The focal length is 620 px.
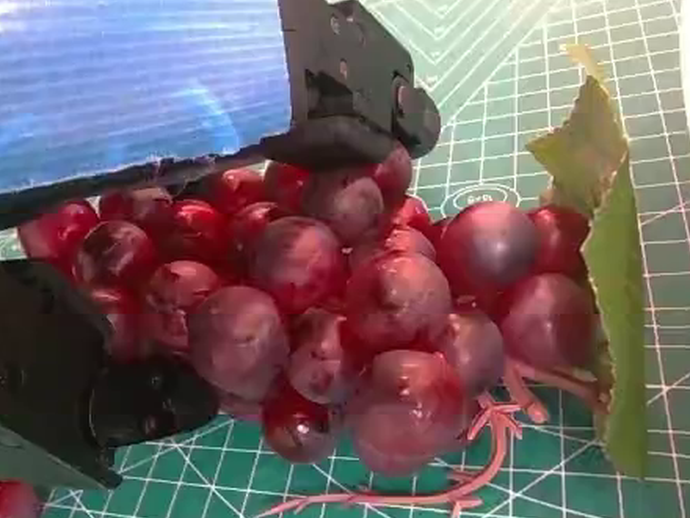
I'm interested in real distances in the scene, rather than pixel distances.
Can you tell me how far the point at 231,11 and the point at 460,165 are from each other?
0.134 m

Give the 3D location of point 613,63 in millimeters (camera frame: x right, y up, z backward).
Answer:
(85, 62, -206)

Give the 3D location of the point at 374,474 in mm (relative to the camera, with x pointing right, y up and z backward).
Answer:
(6, -47, -134)

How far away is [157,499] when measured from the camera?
5.72 inches

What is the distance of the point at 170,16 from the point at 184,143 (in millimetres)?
13

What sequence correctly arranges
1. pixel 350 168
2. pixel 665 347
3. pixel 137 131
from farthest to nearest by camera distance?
1. pixel 665 347
2. pixel 350 168
3. pixel 137 131

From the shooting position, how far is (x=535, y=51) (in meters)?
0.223

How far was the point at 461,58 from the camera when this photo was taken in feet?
0.766

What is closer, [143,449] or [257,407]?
[257,407]

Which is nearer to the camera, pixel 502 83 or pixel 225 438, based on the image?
pixel 225 438

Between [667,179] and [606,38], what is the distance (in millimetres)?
73

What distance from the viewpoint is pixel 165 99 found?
0.062 metres

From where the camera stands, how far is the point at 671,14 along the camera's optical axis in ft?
0.702

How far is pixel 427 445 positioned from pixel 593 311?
4.3 centimetres

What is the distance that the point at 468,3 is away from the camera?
0.853 ft

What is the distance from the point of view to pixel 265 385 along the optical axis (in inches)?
4.46

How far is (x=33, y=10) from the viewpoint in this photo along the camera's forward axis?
51 millimetres
